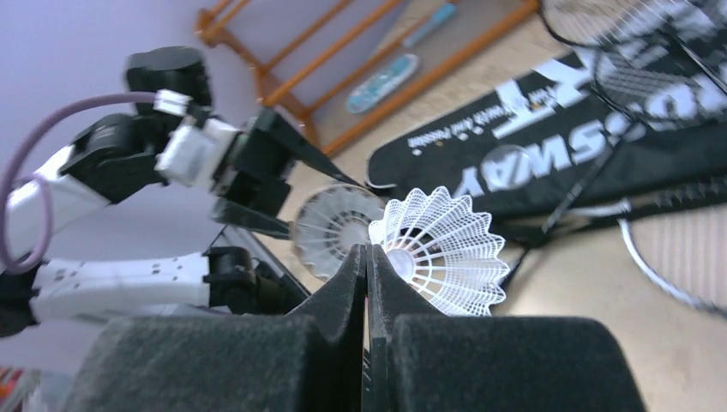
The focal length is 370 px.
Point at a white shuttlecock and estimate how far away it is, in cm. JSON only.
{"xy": [337, 214], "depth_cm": 22.8}
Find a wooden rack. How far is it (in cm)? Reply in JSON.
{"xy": [276, 94], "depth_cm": 67.2}
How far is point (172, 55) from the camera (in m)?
0.34
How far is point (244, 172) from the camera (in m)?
0.34
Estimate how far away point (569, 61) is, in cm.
52.7
